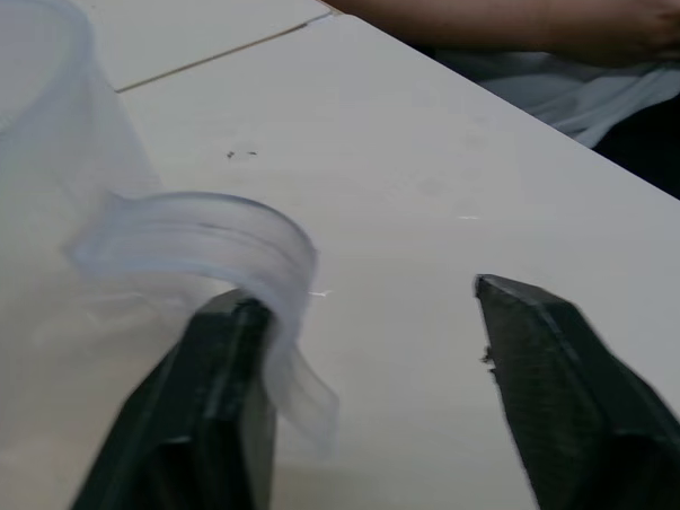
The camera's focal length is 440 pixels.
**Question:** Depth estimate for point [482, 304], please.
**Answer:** about 9.9 cm

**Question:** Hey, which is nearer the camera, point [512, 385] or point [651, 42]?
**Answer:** point [512, 385]

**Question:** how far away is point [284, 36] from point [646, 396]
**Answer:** about 30.4 cm

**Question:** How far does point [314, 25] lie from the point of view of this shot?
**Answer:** about 31.2 cm

